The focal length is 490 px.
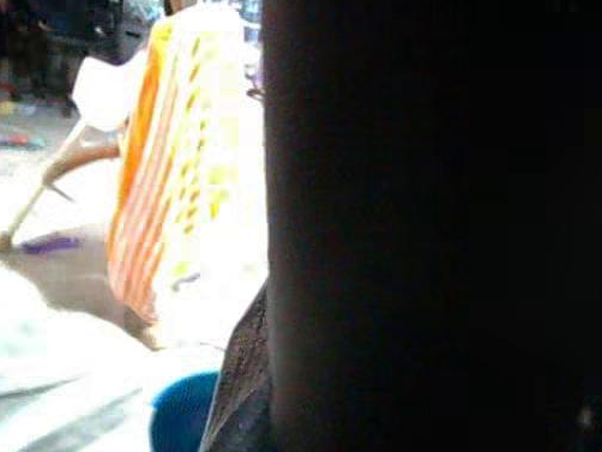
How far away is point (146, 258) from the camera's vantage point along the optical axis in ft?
4.074

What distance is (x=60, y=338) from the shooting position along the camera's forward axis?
1.238m

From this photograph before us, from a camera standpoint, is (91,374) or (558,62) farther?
(91,374)

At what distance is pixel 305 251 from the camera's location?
2.16 inches

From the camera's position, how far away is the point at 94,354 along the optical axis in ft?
3.986

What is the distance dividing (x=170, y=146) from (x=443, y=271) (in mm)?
1171

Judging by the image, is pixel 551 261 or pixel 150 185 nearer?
pixel 551 261

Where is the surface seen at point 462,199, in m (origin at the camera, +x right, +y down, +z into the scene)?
(0.016, -0.003, 0.048)

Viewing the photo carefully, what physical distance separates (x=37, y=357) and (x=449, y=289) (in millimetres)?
1317

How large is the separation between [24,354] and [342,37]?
1.333 meters

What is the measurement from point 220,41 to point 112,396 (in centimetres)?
85.9

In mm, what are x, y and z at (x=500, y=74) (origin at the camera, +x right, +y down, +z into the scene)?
(19, -14, 44)

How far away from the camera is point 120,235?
1.254m

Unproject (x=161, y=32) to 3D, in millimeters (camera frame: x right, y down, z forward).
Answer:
(-312, -433, 1078)

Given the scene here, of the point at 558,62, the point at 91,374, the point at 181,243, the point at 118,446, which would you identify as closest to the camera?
the point at 558,62

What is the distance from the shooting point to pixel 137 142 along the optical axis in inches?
46.30

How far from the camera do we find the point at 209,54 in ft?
3.783

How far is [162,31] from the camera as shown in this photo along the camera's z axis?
107.8 cm

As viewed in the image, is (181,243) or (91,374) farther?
(181,243)

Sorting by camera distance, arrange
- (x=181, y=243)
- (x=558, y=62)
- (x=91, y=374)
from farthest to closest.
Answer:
1. (x=181, y=243)
2. (x=91, y=374)
3. (x=558, y=62)

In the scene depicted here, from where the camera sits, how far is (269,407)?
67 millimetres

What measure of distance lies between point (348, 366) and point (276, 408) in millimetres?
14
